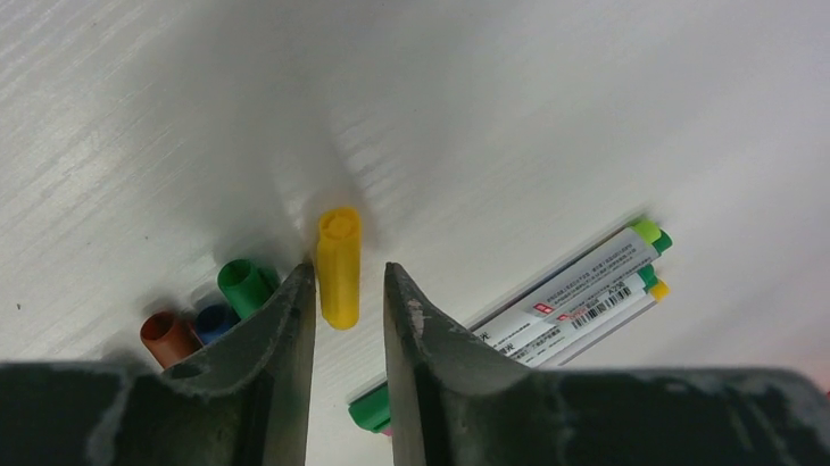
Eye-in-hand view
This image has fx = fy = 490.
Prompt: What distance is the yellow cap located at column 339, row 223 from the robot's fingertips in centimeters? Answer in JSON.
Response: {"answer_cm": 1.9}

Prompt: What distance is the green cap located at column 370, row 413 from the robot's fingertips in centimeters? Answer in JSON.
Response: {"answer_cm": 8.1}

